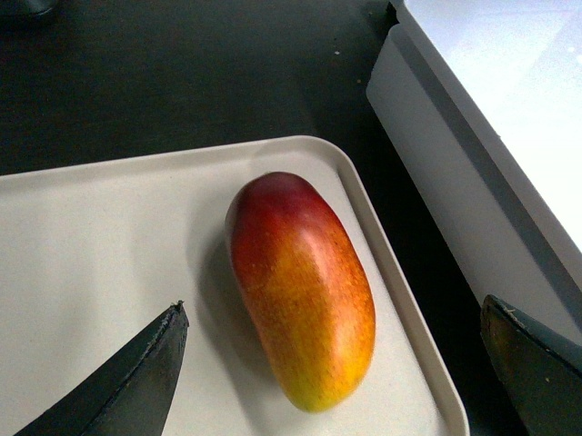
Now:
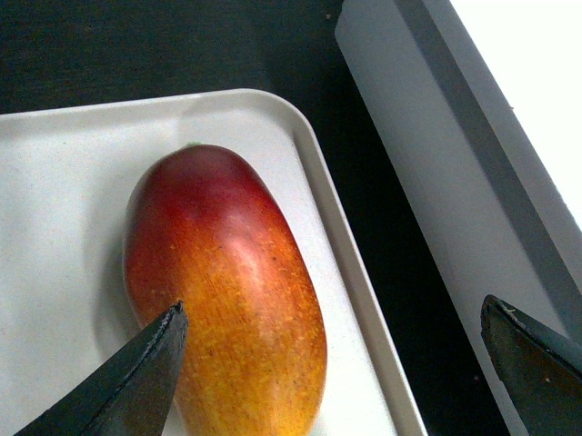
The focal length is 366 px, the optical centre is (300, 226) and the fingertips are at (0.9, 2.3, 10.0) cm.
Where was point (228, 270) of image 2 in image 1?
[306, 248]
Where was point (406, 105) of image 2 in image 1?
[424, 142]
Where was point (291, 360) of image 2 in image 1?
[351, 311]
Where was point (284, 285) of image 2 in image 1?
[343, 261]
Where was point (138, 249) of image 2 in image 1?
[241, 238]
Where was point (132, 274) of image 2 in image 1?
[237, 255]
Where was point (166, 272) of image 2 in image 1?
[263, 251]
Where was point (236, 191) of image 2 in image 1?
[306, 198]
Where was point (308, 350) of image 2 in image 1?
[363, 307]
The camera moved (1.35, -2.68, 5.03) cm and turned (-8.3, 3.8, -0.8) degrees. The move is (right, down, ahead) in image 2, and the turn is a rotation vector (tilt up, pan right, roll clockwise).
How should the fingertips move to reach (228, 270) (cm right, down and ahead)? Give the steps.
Same point in image 1: (306, 248)
Lens distortion: small
Corrected for the turn = (306, 248) rotated by (8.3, -3.8, 0.8) degrees = (282, 195)
Shift in y = 195 - 270 = -75 px
Pixels from centre = 195 - 226 = -31 px
Depth = (focal length * move down - pixels from centre * move ahead) / shift = (366 * (-2.68) - (-31) * 5.03) / (-75) = (-980.88 - (-155.93)) / (-75) = -824.95 / (-75) = 11.0 cm
Right of the camera = (x - centre x) * depth / focal length = (228 - 300) * 11.0 / 366 = -2.2 cm
Down from the camera = (y - centre y) * depth / focal length = (270 - 226) * 11.0 / 366 = 1.3 cm
Offset = (right, down, depth) - fingertips = (-2.2, 1.3, 11.0) - (0.9, 2.3, 10.0) = (-3.1, -1.0, 1.0) cm
Between the fingers? maybe
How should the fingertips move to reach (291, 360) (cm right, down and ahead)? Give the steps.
Same point in image 1: (351, 311)
Lens distortion: small
Corrected for the turn = (351, 311) rotated by (8.3, -3.8, 0.8) degrees = (325, 257)
Shift in y = 257 - 360 = -103 px
Pixels from centre = 257 - 226 = 31 px
Depth = (focal length * move down - pixels from centre * move ahead) / shift = (366 * (-2.68) - 31 * 5.03) / (-103) = (-980.88 - 155.93) / (-103) = -1136.81 / (-103) = 11.0 cm
Right of the camera = (x - centre x) * depth / focal length = (291 - 300) * 11.0 / 366 = -0.3 cm
Down from the camera = (y - centre y) * depth / focal length = (360 - 226) * 11.0 / 366 = 4.0 cm
Offset = (right, down, depth) - fingertips = (-0.3, 4.0, 11.0) - (0.9, 2.3, 10.0) = (-1.2, 1.7, 1.0) cm
Between the fingers? no
